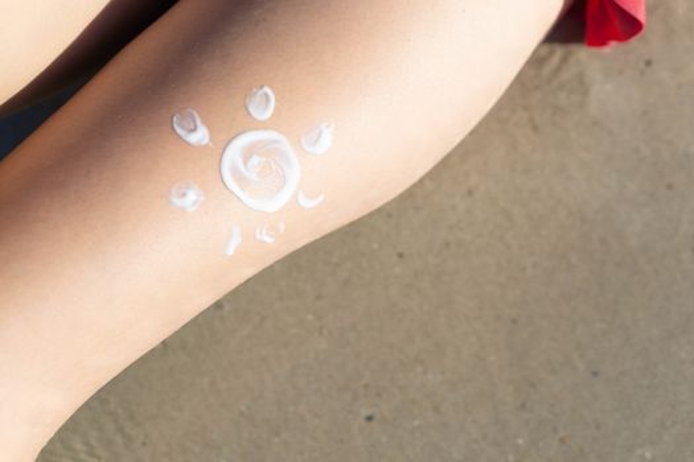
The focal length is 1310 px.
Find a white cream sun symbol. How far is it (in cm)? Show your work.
Position in the image: (254, 165)
Edges: (172, 188), (327, 151)
Span in pixels = √((327 - 172)² + (188 - 151)²) = 159 px
Actual span ≈ 7.7 cm
Distance from the camera = focal length × actual span / span in pixels = 1310 × 7.7 / 159 = 63.4 cm
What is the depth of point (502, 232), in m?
0.84
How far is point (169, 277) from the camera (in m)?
0.64
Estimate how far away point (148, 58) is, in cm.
64.3
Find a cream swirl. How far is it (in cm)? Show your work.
Position in the image: (261, 169)
Edges: (238, 135), (283, 205)
Span in pixels = √((283 - 238)² + (205 - 135)²) = 83 px
Actual span ≈ 4.0 cm
Distance from the camera = focal length × actual span / span in pixels = 1310 × 4.0 / 83 = 63.1 cm
